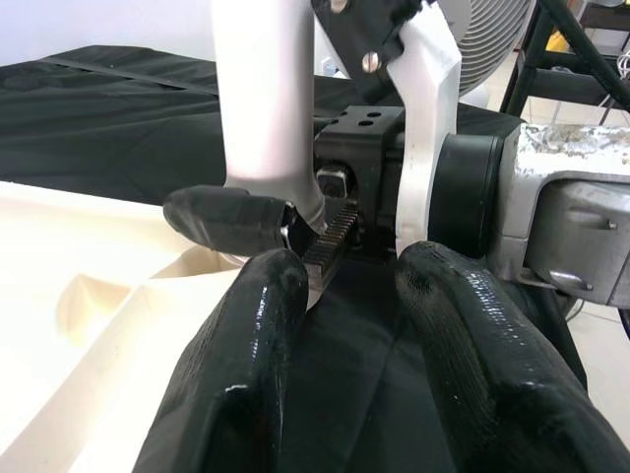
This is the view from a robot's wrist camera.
[request] Of the two, the spot at [466, 214] and the spot at [274, 127], which one is farther back?
[reply] the spot at [274, 127]
[request] How far is the spot at [466, 214] from the leg located at [266, 100]?
[reply] 8.3 cm
[request] Looking at this photo, what's the depth of the spot at [508, 235]?
[reply] 12.3 cm
